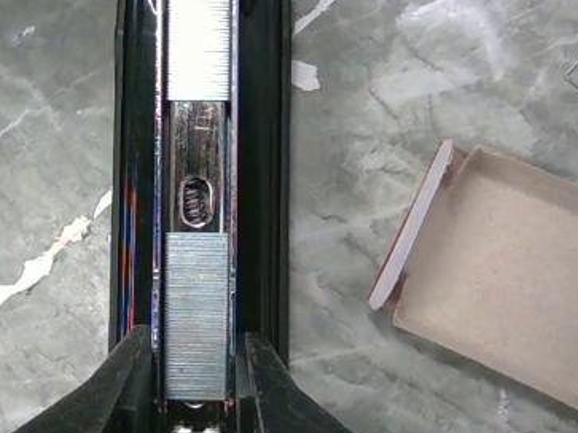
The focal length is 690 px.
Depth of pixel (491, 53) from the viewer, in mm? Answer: About 154 mm from the camera.
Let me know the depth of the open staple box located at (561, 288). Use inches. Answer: Close to 5.9 in.
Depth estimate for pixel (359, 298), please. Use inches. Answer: Depth: 6.2 in.
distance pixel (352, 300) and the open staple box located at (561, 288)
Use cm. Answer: Somewhere around 4.4 cm.
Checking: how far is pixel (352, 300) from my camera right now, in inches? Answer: That's 6.3 in.
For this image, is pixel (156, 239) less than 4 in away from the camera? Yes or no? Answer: no
